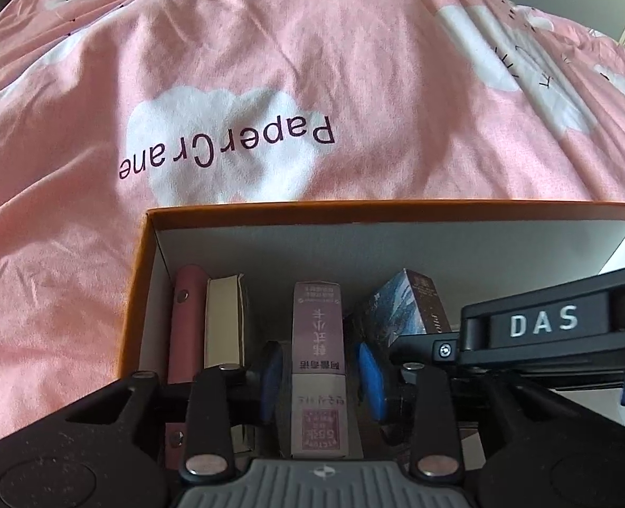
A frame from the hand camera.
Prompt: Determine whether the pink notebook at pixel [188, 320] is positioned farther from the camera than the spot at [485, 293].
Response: nope

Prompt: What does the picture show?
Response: A black gripper holds a small purple and white box over an orange-rimmed box containing other small items, on pink printed fabric.

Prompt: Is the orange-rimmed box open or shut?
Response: Open

